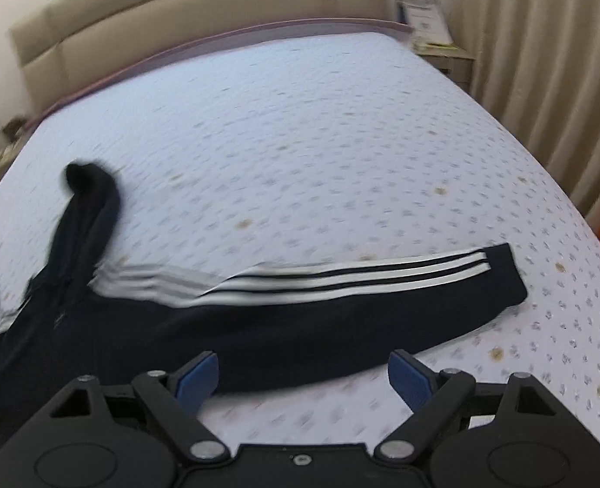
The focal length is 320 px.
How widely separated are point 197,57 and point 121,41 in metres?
0.482

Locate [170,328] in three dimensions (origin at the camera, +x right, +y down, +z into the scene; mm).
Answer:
(-173, 108, 392)

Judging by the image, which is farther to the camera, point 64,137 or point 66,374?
point 64,137

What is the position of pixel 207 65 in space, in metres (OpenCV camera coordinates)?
(-0.352, -0.697, 1.072)

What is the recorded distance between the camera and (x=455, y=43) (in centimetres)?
144.4

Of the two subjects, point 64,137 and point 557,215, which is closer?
point 557,215

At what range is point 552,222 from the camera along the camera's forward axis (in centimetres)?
45.8

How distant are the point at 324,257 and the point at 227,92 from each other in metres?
0.667

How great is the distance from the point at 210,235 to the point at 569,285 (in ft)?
1.955

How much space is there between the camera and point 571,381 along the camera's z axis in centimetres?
29.2

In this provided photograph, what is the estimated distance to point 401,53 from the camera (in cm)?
98.5

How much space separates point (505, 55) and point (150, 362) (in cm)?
174.1

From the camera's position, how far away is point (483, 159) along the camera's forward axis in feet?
1.876

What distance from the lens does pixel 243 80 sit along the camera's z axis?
908 millimetres

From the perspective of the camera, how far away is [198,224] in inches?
20.89

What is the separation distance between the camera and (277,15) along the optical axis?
1.253 metres

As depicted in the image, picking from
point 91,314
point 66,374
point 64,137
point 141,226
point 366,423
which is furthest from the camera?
point 64,137

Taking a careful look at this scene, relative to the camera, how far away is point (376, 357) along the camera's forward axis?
0.355 metres

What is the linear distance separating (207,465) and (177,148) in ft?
2.472

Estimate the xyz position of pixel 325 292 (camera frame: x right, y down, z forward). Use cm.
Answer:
(3.2, 6.1, 40.0)

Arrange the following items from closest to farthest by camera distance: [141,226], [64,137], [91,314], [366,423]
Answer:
[366,423]
[91,314]
[141,226]
[64,137]

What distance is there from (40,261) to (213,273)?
17.51 inches

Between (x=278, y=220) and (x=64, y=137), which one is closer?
(x=278, y=220)
